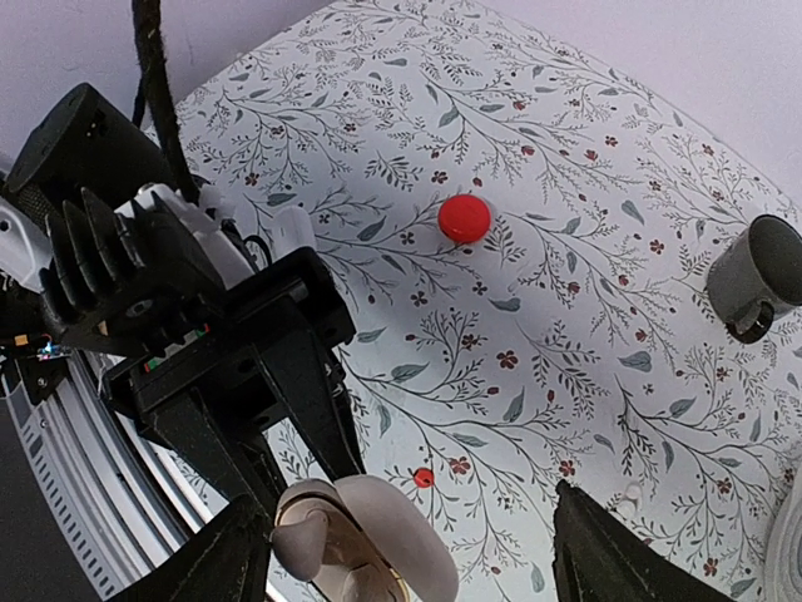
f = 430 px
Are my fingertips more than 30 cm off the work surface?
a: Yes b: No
b: No
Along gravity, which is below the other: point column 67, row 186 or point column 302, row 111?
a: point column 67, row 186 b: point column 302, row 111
b: point column 302, row 111
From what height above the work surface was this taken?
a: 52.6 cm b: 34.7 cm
b: 34.7 cm
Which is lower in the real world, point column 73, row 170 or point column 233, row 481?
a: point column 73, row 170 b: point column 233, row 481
b: point column 233, row 481
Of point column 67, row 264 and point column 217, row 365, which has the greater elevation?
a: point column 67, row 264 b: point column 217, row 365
a: point column 67, row 264
